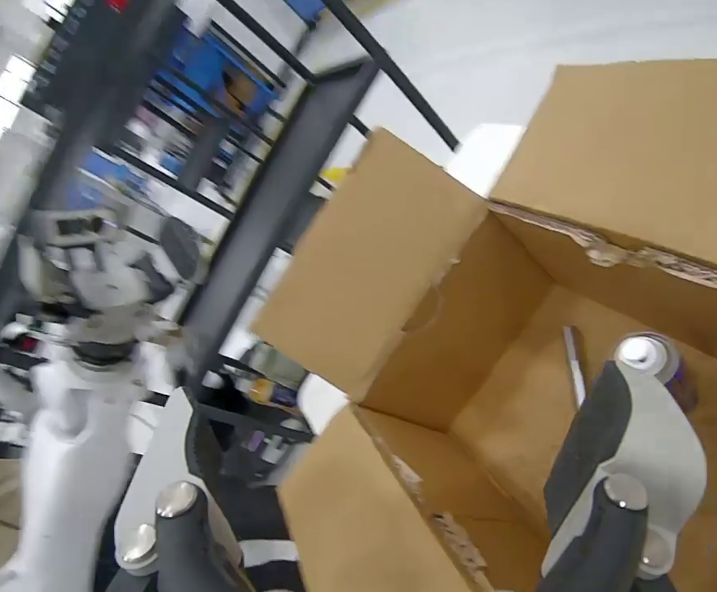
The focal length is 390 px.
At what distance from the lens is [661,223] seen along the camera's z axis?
0.724ft

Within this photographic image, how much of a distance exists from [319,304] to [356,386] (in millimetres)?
86

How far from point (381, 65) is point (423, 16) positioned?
2.00 metres

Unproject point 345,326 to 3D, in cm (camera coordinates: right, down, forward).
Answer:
(-1.4, 3.2, 38.1)

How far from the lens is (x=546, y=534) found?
1.040 ft

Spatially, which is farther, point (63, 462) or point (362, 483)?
point (63, 462)

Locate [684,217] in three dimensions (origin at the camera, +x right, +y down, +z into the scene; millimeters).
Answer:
(192, -48, 211)

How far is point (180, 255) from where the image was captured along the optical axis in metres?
0.38

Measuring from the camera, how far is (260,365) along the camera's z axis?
0.98m

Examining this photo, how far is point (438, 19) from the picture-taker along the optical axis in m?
2.21

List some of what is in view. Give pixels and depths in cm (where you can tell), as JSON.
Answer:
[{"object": "box", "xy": [468, 439], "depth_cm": 42.6}, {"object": "can", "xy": [648, 353]}]

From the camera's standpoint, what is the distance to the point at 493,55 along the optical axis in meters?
1.70

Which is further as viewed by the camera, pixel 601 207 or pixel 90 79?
pixel 90 79

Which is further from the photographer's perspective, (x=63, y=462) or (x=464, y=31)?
(x=464, y=31)

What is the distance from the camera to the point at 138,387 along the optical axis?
0.47 meters

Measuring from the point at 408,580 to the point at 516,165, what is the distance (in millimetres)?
335

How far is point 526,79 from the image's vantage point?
1478 millimetres

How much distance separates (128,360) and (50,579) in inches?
10.35
